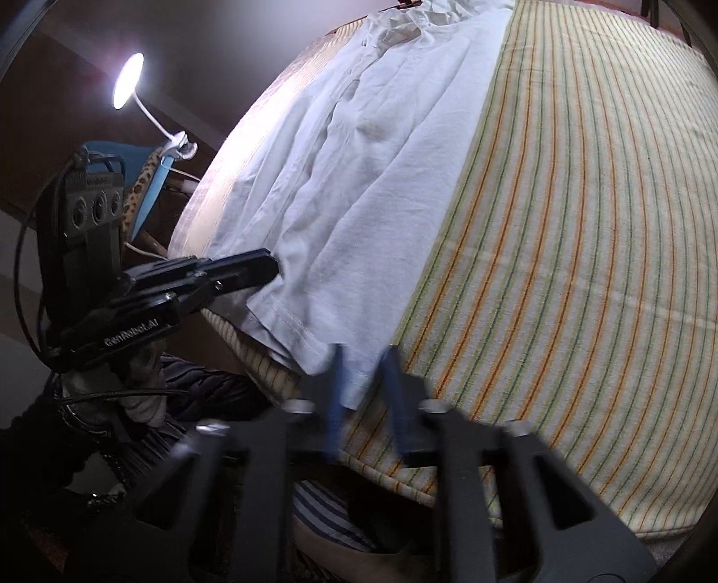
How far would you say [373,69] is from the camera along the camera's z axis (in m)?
0.211

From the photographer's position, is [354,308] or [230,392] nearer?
[354,308]

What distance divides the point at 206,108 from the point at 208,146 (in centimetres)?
27.4

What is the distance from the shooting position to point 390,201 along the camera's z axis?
5.62 inches

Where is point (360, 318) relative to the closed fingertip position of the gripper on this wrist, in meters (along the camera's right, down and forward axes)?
(0.000, -0.019, 0.006)

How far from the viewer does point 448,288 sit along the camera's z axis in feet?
0.389

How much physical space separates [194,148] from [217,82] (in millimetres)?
588

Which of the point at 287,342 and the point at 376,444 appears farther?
the point at 287,342

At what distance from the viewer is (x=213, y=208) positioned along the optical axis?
30.7cm

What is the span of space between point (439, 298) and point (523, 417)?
6.4cm

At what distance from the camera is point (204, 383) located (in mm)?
348

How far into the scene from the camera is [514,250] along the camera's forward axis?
107 millimetres

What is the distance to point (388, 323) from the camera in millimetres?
127

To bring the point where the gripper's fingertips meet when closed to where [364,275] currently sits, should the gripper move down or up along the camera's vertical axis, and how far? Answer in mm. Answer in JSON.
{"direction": "up", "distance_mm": 40}

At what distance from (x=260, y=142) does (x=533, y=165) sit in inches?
12.36

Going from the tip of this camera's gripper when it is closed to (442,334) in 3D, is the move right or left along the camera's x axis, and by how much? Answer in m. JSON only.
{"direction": "right", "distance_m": 0.034}

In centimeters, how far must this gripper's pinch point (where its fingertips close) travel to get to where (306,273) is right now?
6.2

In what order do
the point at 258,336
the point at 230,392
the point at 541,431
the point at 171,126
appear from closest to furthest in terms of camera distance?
the point at 541,431
the point at 258,336
the point at 230,392
the point at 171,126

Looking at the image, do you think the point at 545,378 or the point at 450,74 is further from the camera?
the point at 450,74

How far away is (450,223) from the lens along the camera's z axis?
5.05 inches

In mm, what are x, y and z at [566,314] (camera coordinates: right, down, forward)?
(82, 12, 86)

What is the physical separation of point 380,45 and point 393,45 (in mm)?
21

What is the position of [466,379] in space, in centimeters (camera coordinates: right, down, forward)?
(4.3, 3.8, 10.1)

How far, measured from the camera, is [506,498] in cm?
5.0

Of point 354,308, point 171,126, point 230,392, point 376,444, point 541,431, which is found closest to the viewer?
point 541,431

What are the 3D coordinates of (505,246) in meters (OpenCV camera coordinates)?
(0.065, -0.016, 0.110)

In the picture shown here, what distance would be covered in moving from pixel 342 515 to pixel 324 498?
0.155 ft
